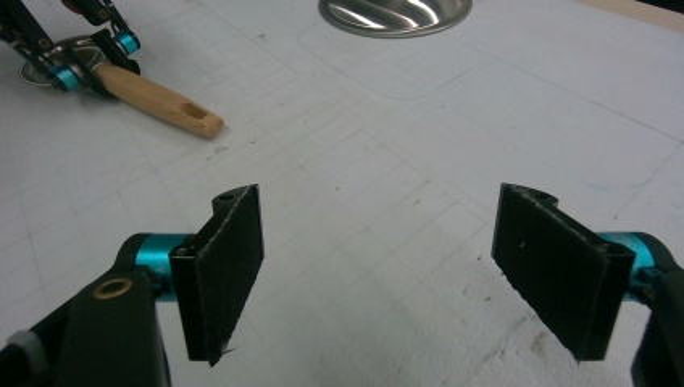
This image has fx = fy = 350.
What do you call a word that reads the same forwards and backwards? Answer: It's called a palindrome.
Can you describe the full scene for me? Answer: A black gripper with two flat jaws and teal joints is open over a white, scuffed surface marked with faint grid lines. At upper left, another black and teal gripper is at a metal utensil with a wooden handle. A shiny round metal object is partly visible at the top edge.
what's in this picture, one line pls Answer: An open black gripper over a marked white surface, with a wooden-handled metal tool at another gripper and a shiny round metal object behind.
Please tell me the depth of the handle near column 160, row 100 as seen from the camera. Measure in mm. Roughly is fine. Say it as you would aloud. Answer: two hundred thirty-eight millimetres
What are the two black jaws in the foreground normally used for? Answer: Gripping and holding objects
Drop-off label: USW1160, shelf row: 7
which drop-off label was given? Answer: USW1160
